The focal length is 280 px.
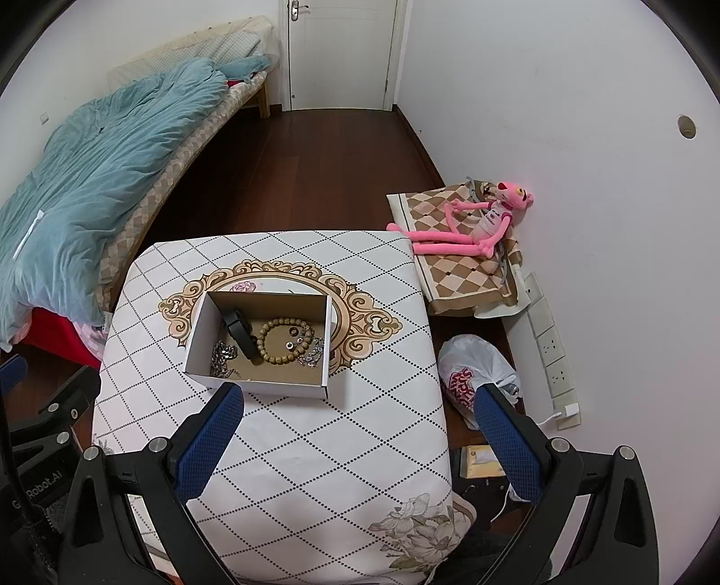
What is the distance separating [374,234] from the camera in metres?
0.513

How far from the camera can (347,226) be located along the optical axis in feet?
3.813

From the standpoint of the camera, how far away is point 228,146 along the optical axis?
1.541 meters

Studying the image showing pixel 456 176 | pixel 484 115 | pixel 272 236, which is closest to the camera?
pixel 272 236

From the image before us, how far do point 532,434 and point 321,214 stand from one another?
1.231 m

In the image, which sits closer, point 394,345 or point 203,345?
point 203,345

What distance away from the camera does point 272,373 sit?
364 millimetres

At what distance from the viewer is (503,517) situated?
0.601 meters

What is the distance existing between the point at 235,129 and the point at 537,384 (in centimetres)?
241.7

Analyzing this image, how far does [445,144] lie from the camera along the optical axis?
117.1 cm

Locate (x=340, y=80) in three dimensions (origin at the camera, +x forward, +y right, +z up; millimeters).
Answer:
(1691, -133, 1821)

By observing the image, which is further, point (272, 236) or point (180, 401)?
point (272, 236)

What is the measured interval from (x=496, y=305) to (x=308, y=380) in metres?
0.610

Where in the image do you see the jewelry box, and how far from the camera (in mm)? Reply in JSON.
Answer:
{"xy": [258, 383], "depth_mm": 289}

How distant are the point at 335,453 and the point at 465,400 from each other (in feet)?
1.451

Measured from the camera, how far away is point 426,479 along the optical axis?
30.1 cm

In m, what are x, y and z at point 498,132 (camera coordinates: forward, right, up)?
(0.724, 0.485, 0.594)

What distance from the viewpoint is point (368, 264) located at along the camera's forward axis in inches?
18.64
